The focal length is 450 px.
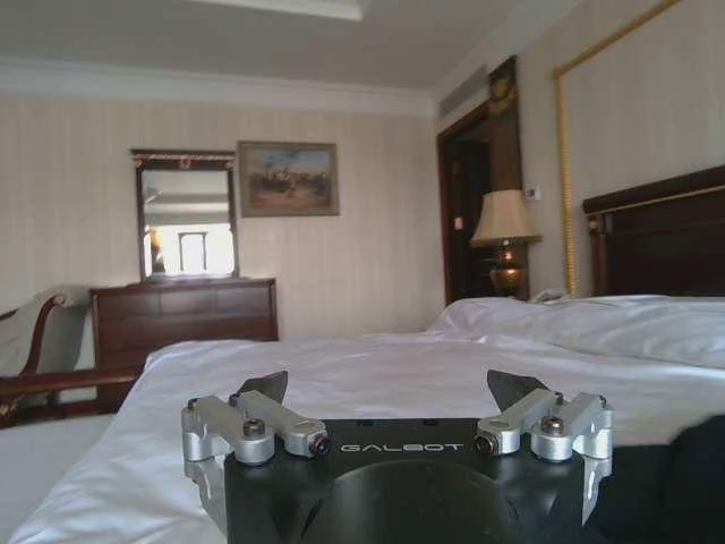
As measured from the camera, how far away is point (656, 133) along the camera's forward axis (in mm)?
2032

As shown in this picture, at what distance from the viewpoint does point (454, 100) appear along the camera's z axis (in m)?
3.700

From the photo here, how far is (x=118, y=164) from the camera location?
10.699 ft

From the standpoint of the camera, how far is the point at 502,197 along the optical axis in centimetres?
269.9

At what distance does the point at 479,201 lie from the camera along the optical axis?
3.845m

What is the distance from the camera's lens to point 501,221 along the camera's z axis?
266.7 cm

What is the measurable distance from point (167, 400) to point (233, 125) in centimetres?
309.5

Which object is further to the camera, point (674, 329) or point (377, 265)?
point (377, 265)

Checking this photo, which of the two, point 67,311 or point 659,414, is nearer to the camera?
point 659,414

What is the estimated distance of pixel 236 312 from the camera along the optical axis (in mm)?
3041

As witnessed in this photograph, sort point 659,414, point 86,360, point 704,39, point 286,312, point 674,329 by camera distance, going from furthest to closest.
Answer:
point 286,312 → point 86,360 → point 704,39 → point 674,329 → point 659,414

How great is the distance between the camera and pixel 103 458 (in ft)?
1.821

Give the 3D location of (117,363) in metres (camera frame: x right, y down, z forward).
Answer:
(-1.567, 0.537, 2.809)

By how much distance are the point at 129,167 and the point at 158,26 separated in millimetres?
1019

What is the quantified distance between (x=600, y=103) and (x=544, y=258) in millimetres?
925

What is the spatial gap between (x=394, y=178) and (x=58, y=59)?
261.5 cm

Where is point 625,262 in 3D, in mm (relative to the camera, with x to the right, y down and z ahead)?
(1271, -77, 2171)

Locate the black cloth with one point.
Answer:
(693,482)
